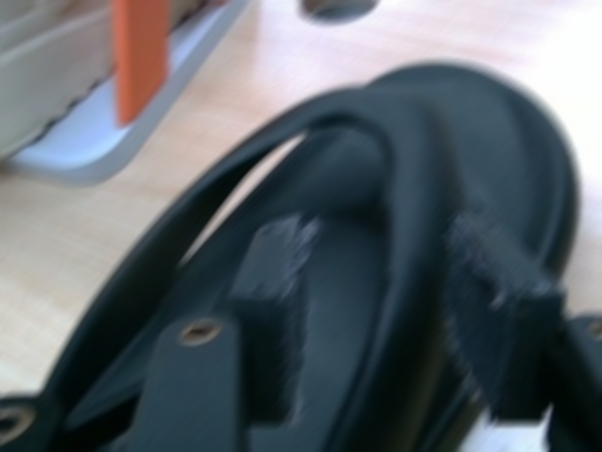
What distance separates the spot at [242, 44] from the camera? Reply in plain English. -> Approximately 0.281 m.
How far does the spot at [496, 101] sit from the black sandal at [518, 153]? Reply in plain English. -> That's roughly 0.032 m.
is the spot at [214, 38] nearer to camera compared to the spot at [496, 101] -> no
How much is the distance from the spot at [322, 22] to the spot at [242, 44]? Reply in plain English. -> Estimated: 0.050 m.
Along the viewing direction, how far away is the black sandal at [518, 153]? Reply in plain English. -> I'd say 0.187 m.
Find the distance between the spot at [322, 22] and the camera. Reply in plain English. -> Looks like 0.282 m.
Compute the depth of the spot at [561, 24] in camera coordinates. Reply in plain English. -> 0.244 m, roughly.
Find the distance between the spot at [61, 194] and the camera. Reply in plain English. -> The spot at [61, 194] sits about 0.233 m away.
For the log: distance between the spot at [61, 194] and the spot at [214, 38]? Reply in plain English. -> roughly 0.123 m
